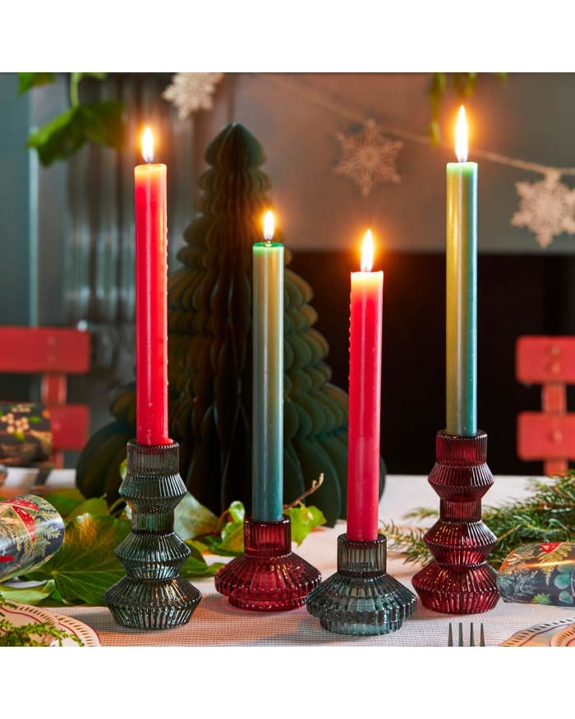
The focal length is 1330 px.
What is the distance between the camera and the green ribbed glass candle holder at (153, 544)?
About 0.923 m from the camera.

depth from camera for pixel (43, 446)
Estimated at 1.353 m.

Which of the two, the teal taper candle at (460, 289) or pixel (459, 50), is further from the camera?
The farther one is pixel (459, 50).

Could you tell me how far apart the dark red glass candlestick holder at (459, 531) and the teal taper candle at (460, 289) really are?
Straight line: 0.173 m.

How far apart are the green ribbed glass candle holder at (153, 544) and the red taper candle at (151, 300) in real space, point to point?
About 0.170 m apart.

I'd like to know the distance between pixel (154, 601) and pixel (154, 238).
0.252 m or so.

How much distance lies between pixel (459, 50) and pixel (43, 446), point to point?
Just about 0.568 m.

